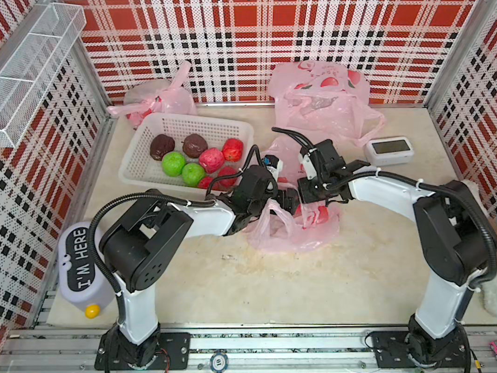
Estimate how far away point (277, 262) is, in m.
0.877
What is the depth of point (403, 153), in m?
1.047
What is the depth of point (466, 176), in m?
1.078
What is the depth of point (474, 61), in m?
1.037
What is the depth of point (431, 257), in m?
0.523
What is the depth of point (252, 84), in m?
1.242
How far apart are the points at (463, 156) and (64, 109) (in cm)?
125.2
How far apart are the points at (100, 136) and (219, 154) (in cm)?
48.4
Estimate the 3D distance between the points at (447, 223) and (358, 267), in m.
0.426
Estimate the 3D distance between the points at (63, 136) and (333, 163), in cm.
78.6
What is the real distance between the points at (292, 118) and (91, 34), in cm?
68.0
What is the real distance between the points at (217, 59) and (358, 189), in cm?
67.9
